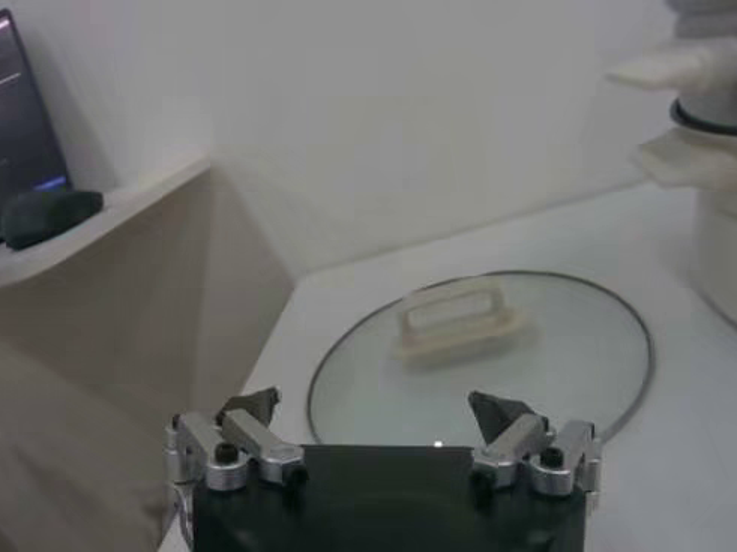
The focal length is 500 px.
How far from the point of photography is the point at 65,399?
895 mm

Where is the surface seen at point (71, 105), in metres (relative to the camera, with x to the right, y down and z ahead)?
(-0.405, -0.232, 0.658)

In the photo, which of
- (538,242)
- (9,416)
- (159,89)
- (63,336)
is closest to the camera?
(538,242)

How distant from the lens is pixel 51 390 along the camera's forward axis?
0.890 metres

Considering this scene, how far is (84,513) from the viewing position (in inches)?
41.10

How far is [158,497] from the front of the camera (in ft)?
3.245

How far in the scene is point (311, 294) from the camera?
642 millimetres

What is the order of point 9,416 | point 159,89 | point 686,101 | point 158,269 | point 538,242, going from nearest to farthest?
point 686,101 < point 538,242 < point 159,89 < point 158,269 < point 9,416

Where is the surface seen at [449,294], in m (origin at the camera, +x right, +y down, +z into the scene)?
(0.063, 0.015, 0.385)

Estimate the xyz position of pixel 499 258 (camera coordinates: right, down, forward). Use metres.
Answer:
(0.147, -0.019, 0.562)

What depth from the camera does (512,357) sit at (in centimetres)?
39.8

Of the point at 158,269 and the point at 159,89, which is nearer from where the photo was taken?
the point at 159,89

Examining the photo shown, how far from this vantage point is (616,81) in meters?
0.314

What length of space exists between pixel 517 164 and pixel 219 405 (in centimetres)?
62.4

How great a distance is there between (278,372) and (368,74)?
1.208 feet

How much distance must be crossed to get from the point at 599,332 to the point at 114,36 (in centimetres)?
65.1

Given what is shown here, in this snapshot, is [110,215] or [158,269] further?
[158,269]

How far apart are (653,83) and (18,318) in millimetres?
952

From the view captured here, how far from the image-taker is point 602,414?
1.052ft

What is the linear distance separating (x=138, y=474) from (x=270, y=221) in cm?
63.0

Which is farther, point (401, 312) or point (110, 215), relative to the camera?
point (110, 215)

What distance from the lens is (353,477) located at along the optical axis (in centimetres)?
14.6

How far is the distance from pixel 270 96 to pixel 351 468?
565mm
